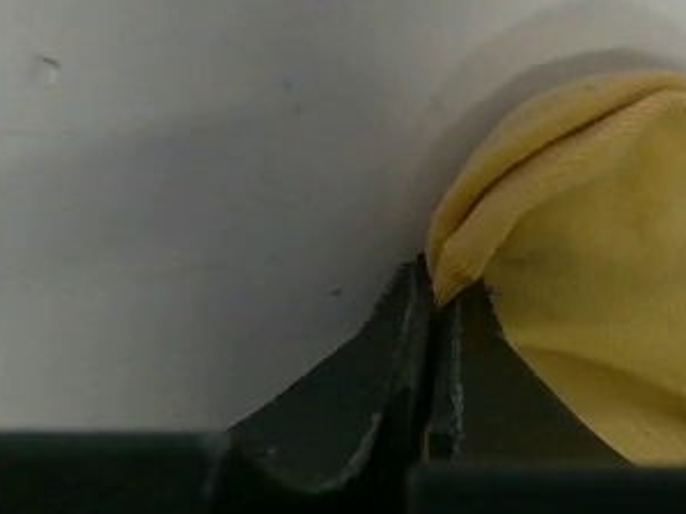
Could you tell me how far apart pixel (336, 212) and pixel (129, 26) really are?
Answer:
around 4.2 cm
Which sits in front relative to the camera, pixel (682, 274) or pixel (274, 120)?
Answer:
pixel (274, 120)
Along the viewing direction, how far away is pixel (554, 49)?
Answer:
around 14.5 cm
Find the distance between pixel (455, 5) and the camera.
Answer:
around 13.5 cm
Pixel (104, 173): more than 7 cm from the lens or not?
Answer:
yes
